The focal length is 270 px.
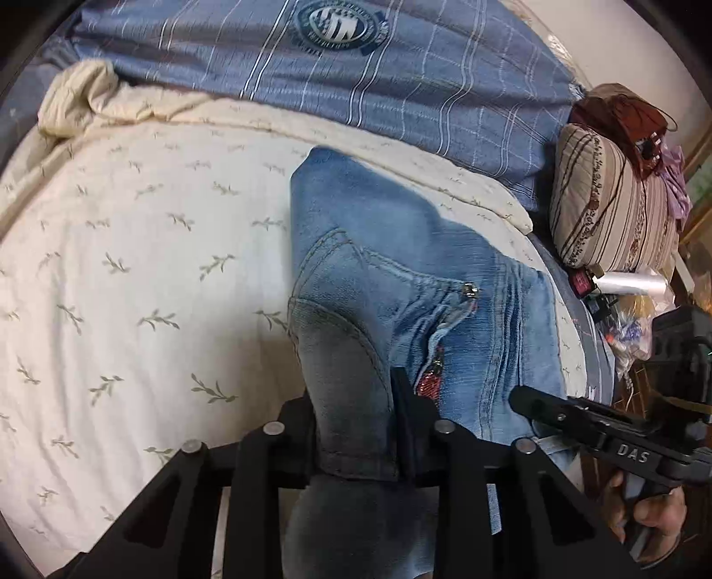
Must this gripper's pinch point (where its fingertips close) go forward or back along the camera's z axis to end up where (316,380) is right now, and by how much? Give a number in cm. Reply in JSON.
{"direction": "back", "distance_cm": 4.0}

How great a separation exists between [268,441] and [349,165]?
0.161 m

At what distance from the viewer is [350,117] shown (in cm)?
33.0

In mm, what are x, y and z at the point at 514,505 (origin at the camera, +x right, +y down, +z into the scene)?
(42, 53, 48)

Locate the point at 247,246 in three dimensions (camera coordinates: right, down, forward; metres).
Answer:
(-0.073, -0.040, 0.172)

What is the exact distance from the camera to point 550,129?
421 mm

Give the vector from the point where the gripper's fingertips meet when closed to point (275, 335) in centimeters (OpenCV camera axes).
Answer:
(-4.5, -1.8, 2.1)

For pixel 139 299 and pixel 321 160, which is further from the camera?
pixel 321 160

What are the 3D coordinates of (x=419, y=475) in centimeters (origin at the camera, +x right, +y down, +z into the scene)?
(1.8, 4.7, 6.3)

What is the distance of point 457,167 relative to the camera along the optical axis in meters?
0.409

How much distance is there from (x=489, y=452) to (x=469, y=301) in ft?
0.344

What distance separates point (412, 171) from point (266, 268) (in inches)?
10.28

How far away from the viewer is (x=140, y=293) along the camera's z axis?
126mm

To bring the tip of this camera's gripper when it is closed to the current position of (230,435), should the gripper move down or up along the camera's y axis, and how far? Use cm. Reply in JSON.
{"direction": "down", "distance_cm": 3.1}

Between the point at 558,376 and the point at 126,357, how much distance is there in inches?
11.28

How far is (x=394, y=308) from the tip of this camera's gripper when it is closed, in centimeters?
4.0

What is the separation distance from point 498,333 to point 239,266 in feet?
0.565

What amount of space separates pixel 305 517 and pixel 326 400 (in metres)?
0.042

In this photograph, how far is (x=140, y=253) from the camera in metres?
0.136

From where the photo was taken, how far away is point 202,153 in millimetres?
206

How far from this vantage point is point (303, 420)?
8.3 cm

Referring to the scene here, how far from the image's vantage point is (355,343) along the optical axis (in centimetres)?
9.6

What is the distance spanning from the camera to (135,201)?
150 millimetres

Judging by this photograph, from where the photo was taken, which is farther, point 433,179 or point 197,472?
point 433,179

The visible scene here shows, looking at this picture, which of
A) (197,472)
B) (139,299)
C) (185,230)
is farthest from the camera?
(185,230)

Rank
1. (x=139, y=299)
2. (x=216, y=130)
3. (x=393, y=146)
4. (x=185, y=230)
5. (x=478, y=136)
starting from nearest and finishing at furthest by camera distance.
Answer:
(x=139, y=299)
(x=185, y=230)
(x=216, y=130)
(x=393, y=146)
(x=478, y=136)
